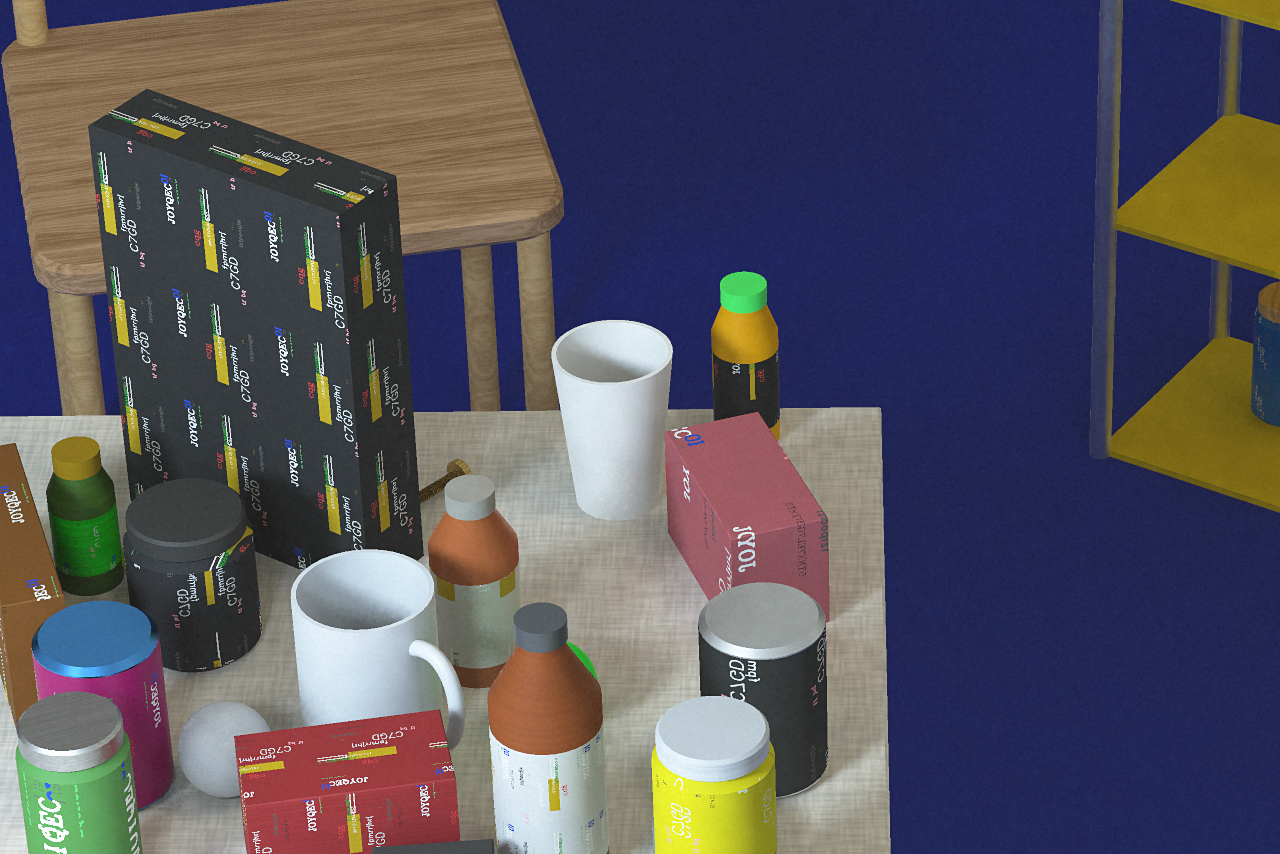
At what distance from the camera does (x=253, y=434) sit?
2902 millimetres

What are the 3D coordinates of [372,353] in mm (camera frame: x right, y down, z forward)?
(-163, -45, 2829)

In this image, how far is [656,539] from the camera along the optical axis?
2954 mm

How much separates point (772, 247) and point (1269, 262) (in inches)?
26.86

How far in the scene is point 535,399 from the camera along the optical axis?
12.859 ft

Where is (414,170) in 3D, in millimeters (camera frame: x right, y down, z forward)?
(-188, -214, 3873)

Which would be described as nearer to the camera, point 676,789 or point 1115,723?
point 676,789

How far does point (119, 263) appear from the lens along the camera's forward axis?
9.518 feet

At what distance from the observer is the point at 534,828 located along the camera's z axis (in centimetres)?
262.8

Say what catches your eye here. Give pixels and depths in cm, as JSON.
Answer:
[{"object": "ball", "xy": [216, 746], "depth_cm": 271.1}, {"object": "box", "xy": [348, 786], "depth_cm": 262.5}]

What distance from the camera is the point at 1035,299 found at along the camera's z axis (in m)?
4.538

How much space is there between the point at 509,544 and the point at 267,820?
0.862ft

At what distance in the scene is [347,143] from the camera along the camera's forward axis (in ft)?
12.842

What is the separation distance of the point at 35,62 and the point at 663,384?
1.281 m

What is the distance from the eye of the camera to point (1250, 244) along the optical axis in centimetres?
412.8

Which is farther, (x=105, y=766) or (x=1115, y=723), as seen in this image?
(x=1115, y=723)

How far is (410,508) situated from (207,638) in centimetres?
16.6

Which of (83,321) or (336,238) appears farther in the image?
(83,321)
